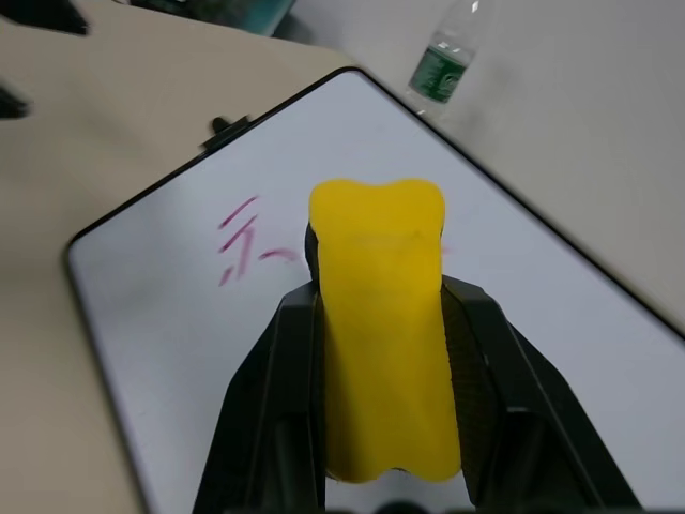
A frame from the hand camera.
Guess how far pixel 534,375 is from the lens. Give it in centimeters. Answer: 6.6 centimeters
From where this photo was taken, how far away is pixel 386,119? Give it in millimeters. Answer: 224 millimeters
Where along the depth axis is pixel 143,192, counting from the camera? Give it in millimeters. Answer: 236 millimeters
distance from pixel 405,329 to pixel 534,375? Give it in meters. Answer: 0.028 meters
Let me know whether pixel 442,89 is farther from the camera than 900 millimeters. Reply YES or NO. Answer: NO
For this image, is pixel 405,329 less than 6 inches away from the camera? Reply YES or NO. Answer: YES
